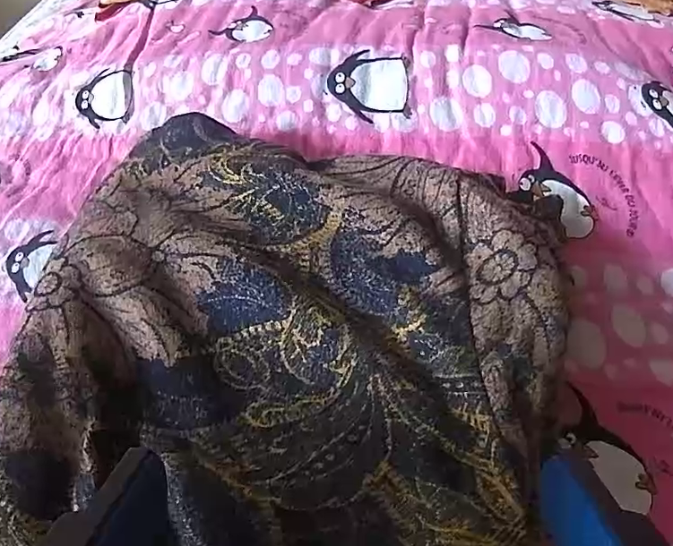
1. What is the depth value of the spot at [448, 464], in cm? Reply in plain English.
It's 16.0 centimeters away.
2. the camera and the spot at [73, 203] more than 50 centimeters apart? Return a boolean.
false
3. Tell me if the spot at [97, 332] is beyond 10 centimeters from the camera. Return a boolean.
true
